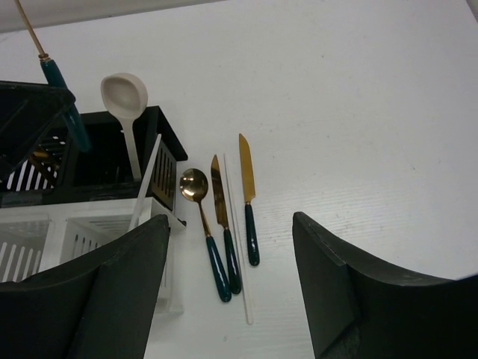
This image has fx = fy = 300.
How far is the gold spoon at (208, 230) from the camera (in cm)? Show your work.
Real size ≈ 18.1 cm
Edge pixels: (188, 169), (231, 297)
Size in the image = sqrt((231 - 188)^2 + (297 - 169)^2) = 135 px
Depth = focal length * real size / size in the image = 300 * 18.1 / 135 = 40.2 cm
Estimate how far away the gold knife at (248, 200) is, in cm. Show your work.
Real size ≈ 18.6 cm
Edge pixels: (244, 138), (254, 265)
Size in the image = sqrt((254 - 244)^2 + (265 - 138)^2) = 127 px
Depth = focal length * real size / size in the image = 300 * 18.6 / 127 = 43.9 cm
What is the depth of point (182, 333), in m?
0.35
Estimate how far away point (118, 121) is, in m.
0.32
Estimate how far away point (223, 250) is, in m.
0.39
